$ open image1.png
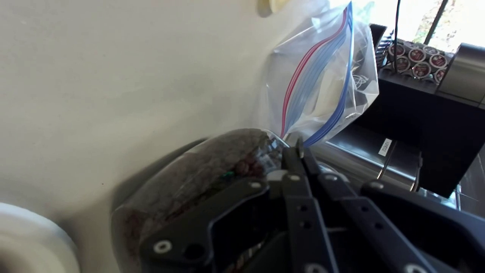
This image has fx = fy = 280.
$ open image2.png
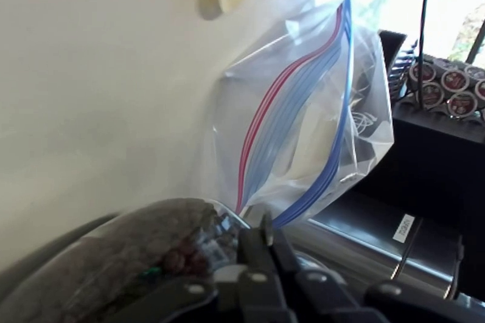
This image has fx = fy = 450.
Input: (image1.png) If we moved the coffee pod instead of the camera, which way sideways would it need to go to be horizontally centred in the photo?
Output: left
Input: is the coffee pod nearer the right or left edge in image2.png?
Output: right
